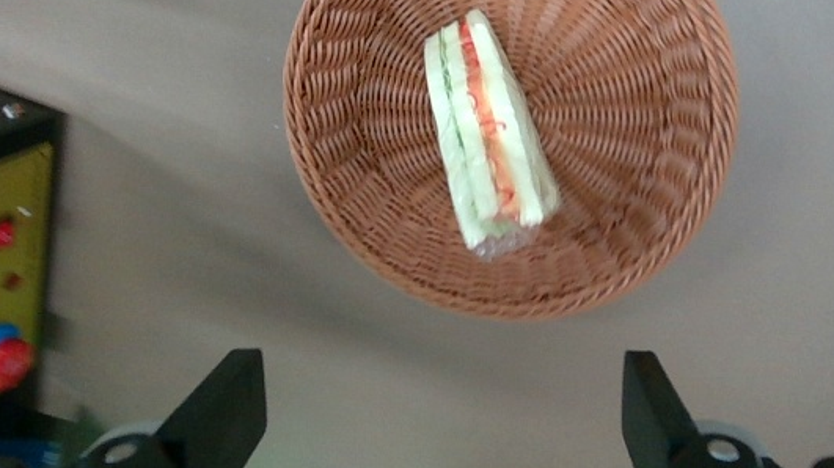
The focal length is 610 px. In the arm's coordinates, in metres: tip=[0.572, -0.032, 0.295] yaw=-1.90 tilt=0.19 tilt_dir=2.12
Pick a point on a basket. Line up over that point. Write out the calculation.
Basket: at (607, 22)
Going straight down, the gripper lands at: (511, 150)
Offset right in the picture ≈ 0.056 m
Offset up in the picture ≈ 0.064 m
Picture right, in the arm's axes = (cos(yaw), sin(yaw)) = (cos(-1.90), sin(-1.90)) = (-0.323, -0.946)
Picture up, in the arm's axes = (-sin(yaw), cos(yaw)) = (0.946, -0.323)
Move = offset right × picture right + offset up × picture up = 0.056 × (-0.323, -0.946) + 0.064 × (0.946, -0.323) = (0.042, -0.074) m
New position = tip + move = (0.572, -0.032) + (0.042, -0.074) = (0.614, -0.106) m
Length of the move = √(0.042² + (-0.074)²) = 0.085 m
Lined up to begin with (within 0.02 m)? 0.085 ≥ 0.02, so no
